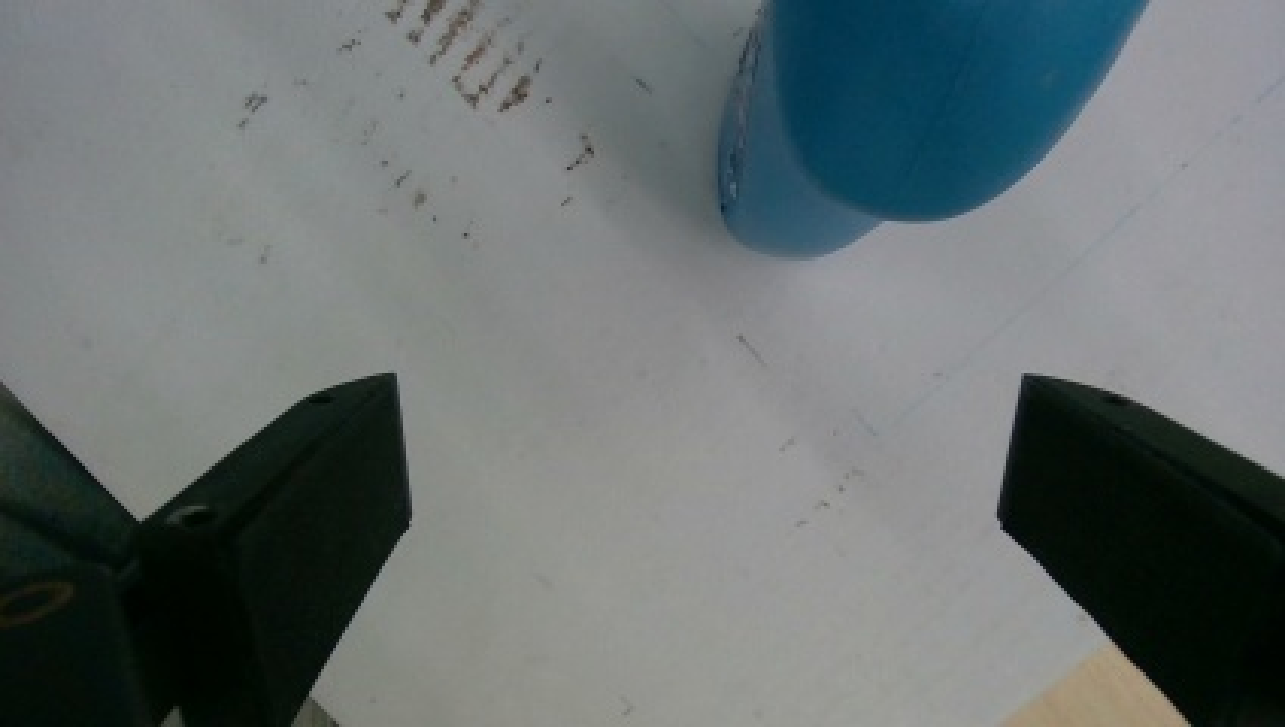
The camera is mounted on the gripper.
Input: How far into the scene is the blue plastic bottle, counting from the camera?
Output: The blue plastic bottle sits about 92mm away.
